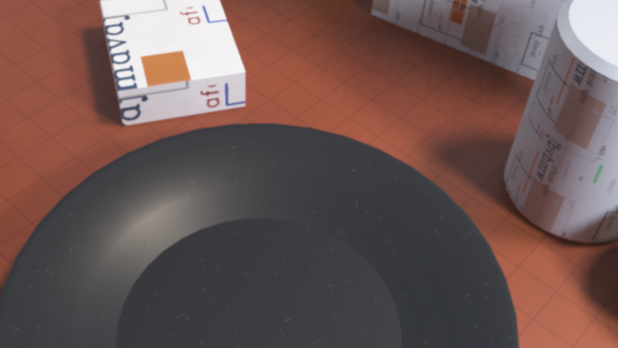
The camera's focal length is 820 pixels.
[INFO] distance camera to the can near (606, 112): 350 mm
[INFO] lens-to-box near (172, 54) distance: 453 mm
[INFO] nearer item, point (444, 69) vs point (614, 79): point (614, 79)
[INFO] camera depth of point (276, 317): 372 mm
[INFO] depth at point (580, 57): 346 mm
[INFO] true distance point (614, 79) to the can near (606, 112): 18 mm
